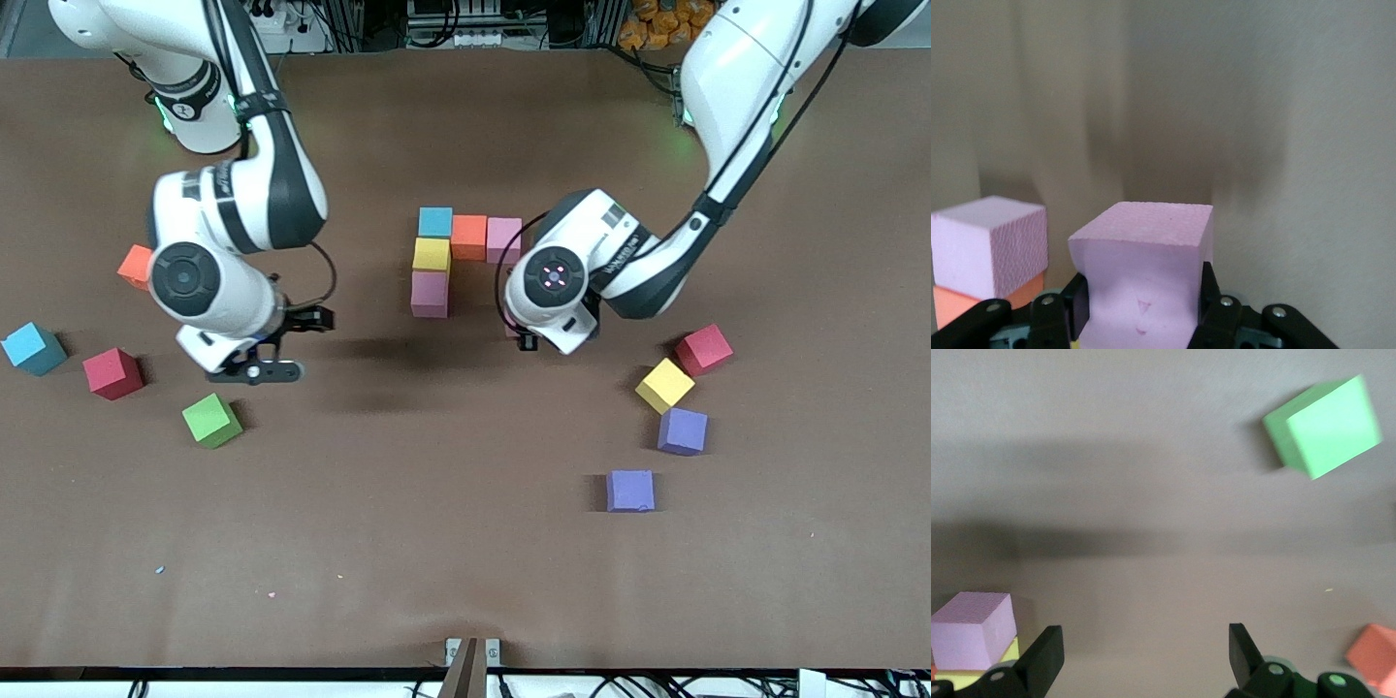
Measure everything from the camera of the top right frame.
Question: What depth would a depth sensor at the camera report for the pink block @ x=1142, y=269?
Answer: about 4.7 inches

Question: What depth would a depth sensor at the camera report for the point at x=1123, y=81?
Answer: about 8.3 inches

Question: What depth would a depth sensor at the camera report for the point at x=948, y=150?
Answer: about 10.8 inches

Question: What depth would a depth sensor at the camera report for the point at x=1285, y=112?
Answer: about 7.1 inches

